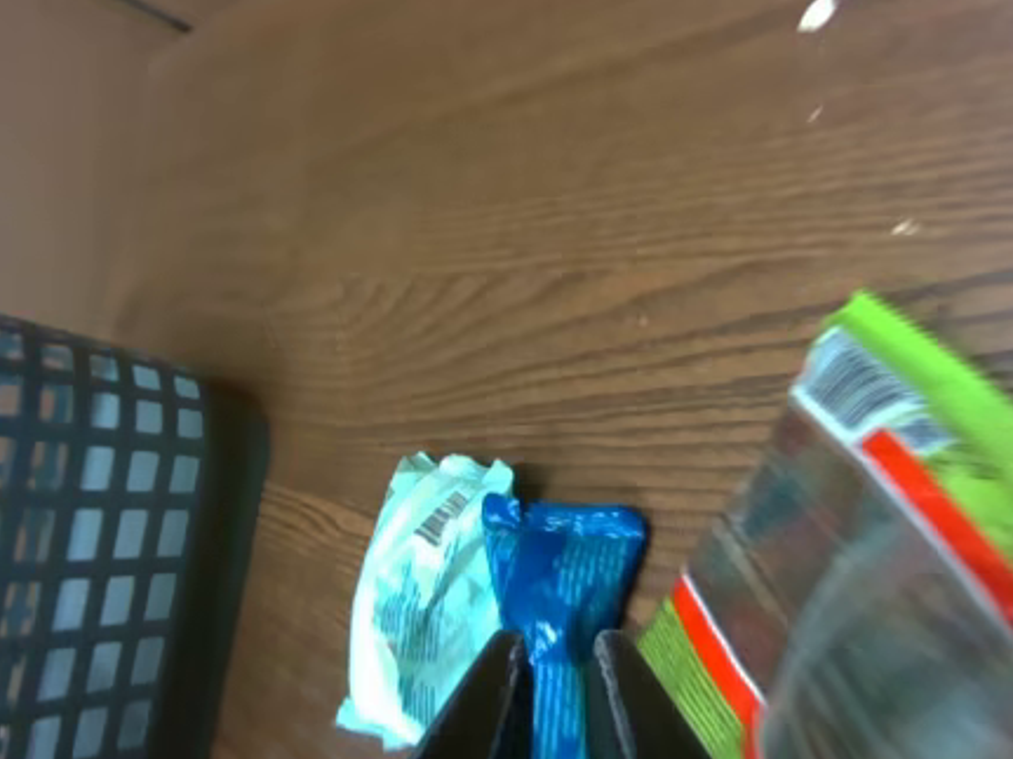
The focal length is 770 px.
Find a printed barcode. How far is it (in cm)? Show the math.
Position in the image: (852, 386)
Edge pixels: (832, 416), (878, 363)
Size in pixels = √((878 − 832)² + (416 − 363)²) = 70 px
Actual size ≈ 1.8 cm
Depth = focal length × actual size ÷ size in pixels = 770 × 1.8 ÷ 70 = 19.8 cm
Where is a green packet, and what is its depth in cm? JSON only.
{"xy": [934, 649], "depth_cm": 15.3}
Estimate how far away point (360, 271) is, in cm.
42.8
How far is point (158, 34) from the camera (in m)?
0.763
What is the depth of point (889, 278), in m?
0.224
